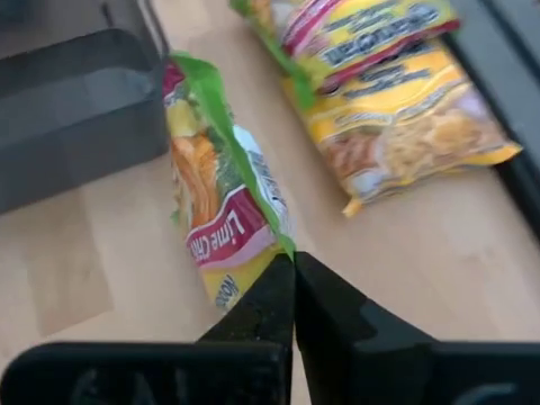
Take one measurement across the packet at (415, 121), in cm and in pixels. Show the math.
True size ≈ 12.4 cm
Edges: (327, 162), (479, 93)
Size in pixels = √((479 - 327)² + (162 - 93)²) = 167 px
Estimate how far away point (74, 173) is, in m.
0.236
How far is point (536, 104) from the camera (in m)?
0.295
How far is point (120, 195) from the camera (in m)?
0.259
